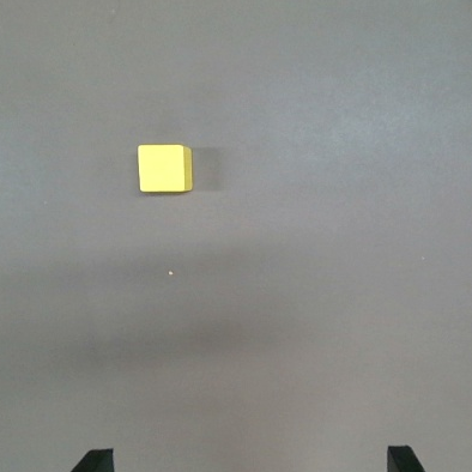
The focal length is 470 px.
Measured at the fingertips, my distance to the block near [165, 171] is 0.391 metres.
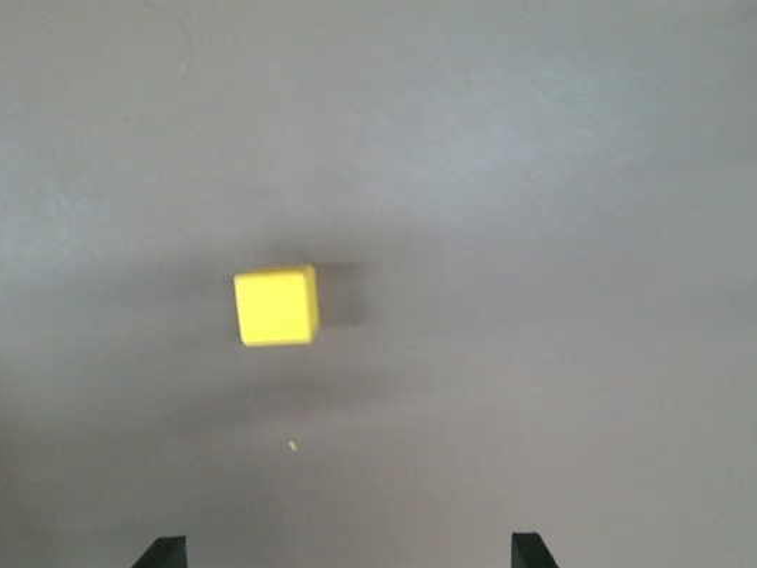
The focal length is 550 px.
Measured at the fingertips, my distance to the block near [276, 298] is 0.238 metres.
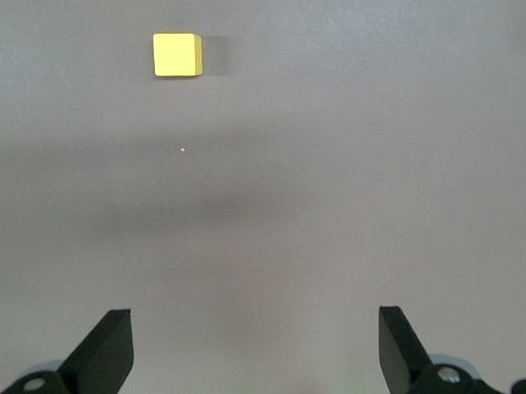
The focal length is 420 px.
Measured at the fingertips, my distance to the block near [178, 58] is 0.391 metres.
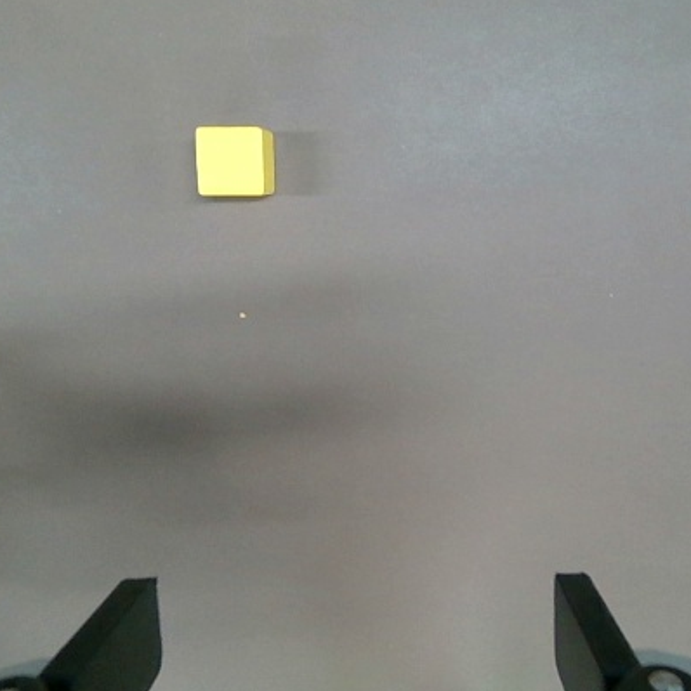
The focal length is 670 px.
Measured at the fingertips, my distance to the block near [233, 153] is 0.391 metres.
